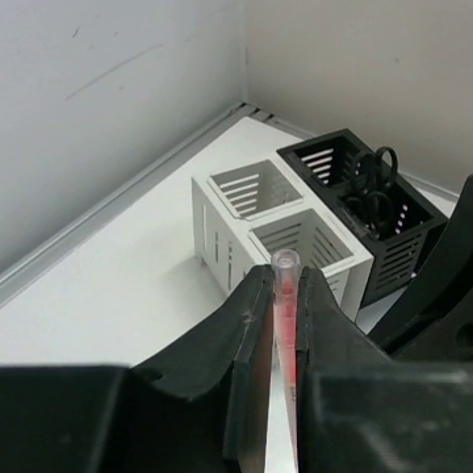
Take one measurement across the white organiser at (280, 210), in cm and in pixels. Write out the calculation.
Physical span ≈ 14.4 cm
Opposite edges: (226, 292), (322, 202)
Span in pixels = √((322 - 226)² + (292 - 202)²) = 132 px
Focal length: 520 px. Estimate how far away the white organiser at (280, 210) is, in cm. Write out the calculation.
Depth = focal length · physical span / span in pixels = 520 · 14.4 / 132 = 56.7 cm
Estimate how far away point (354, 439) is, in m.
0.032
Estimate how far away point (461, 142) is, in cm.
79.5
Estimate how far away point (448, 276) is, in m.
0.180
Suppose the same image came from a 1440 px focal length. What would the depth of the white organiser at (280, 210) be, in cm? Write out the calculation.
Depth = focal length · physical span / span in pixels = 1440 · 14.4 / 132 = 157.1 cm
